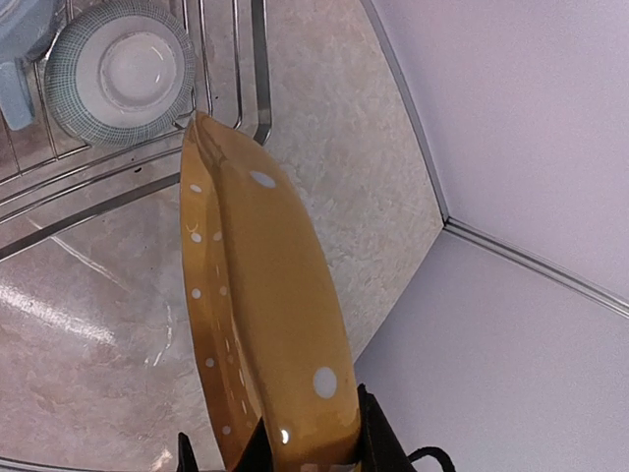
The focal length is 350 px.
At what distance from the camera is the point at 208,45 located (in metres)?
0.265

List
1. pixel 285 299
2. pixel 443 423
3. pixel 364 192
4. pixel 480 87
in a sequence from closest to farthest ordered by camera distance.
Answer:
pixel 285 299 → pixel 480 87 → pixel 364 192 → pixel 443 423

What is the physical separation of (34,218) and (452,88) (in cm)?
52.7

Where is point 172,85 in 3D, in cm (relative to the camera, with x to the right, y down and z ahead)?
(-8.7, -9.2, 18.6)

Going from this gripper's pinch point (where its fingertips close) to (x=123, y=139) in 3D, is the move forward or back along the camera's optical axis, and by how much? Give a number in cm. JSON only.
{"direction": "forward", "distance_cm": 10.0}

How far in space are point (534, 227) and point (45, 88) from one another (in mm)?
777

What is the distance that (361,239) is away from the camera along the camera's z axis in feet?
1.836

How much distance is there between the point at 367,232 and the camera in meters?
0.565

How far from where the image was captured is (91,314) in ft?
0.919

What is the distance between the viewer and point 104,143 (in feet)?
0.627

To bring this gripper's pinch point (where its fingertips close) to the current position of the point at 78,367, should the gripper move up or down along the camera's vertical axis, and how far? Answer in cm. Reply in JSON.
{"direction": "down", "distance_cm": 8.4}

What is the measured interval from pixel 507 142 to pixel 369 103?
0.227 metres

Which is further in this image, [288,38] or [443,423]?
[443,423]

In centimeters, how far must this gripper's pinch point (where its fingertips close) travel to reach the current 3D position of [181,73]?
19.6

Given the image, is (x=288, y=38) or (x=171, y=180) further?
(x=288, y=38)

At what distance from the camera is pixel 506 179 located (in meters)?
0.549

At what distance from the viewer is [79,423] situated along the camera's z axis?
299mm

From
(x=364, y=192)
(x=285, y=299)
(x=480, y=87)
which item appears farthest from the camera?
(x=364, y=192)

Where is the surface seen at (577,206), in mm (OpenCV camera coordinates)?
(434, -51, 461)

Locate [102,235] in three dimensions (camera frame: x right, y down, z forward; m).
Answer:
(-0.186, -0.001, 0.265)

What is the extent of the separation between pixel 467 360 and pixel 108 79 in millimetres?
800

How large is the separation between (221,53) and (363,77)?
205mm

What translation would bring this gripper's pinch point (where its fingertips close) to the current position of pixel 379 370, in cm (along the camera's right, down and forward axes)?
(15.2, 26.7, 68.4)

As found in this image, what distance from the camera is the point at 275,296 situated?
7.6 centimetres

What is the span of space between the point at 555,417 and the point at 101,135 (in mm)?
863

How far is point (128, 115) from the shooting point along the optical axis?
179 millimetres
